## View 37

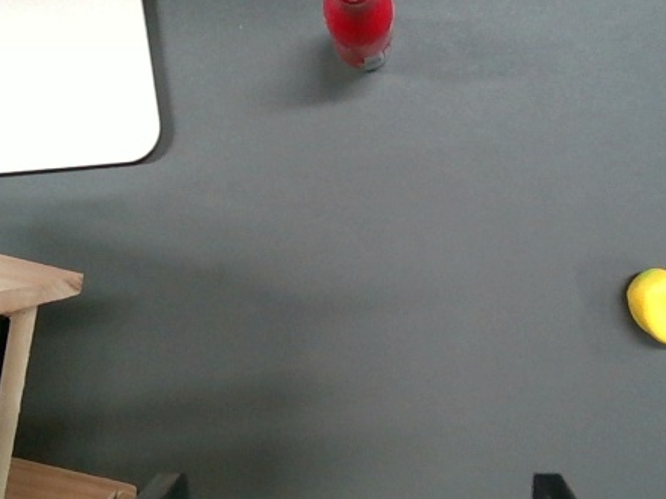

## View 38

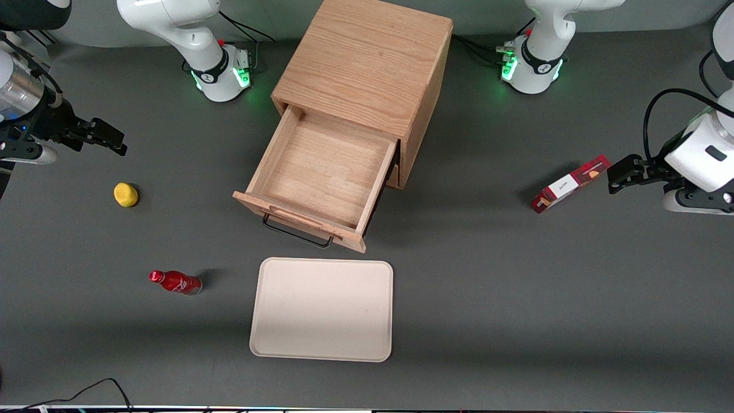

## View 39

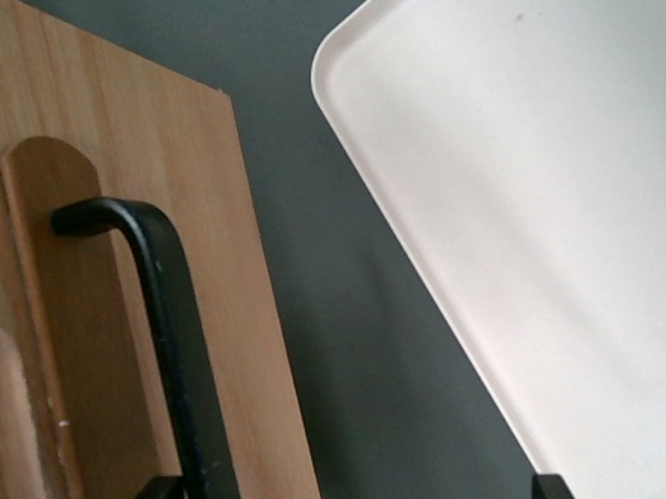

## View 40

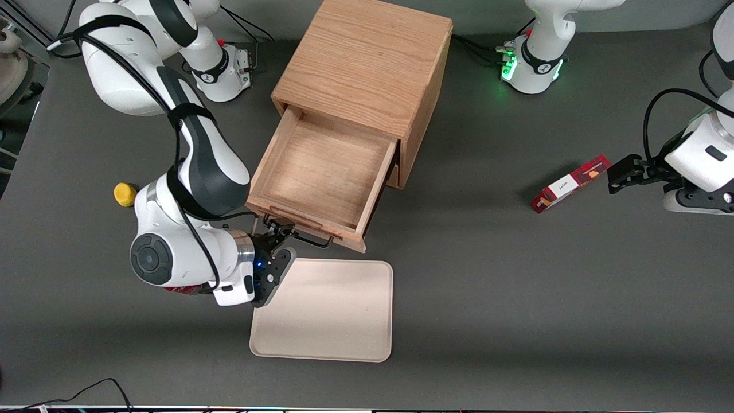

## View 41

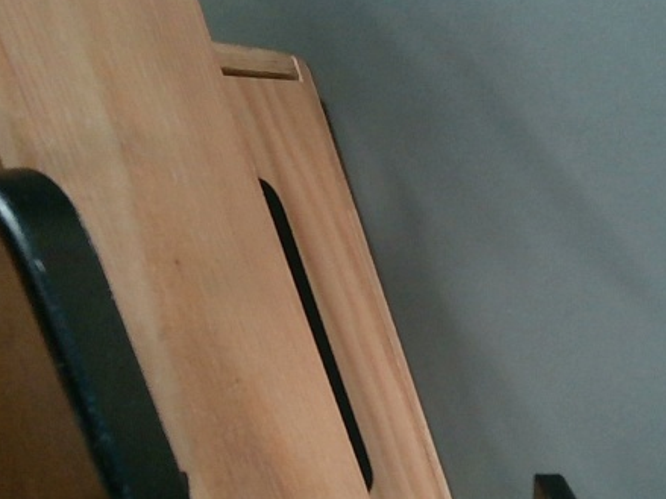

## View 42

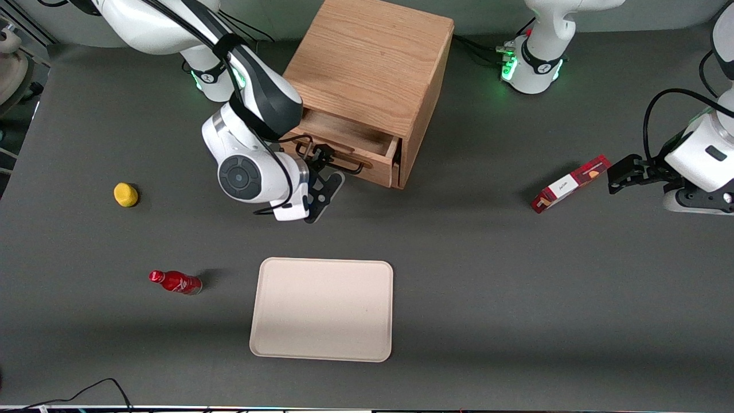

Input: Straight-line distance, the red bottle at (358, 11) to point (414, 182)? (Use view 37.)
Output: 7.7 inches.
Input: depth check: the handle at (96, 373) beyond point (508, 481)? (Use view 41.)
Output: No.
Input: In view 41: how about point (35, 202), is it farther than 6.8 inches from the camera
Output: No.
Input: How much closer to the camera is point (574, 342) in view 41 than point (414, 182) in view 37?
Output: 9.1 inches.
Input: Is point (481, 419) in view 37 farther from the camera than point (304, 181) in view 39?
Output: Yes.
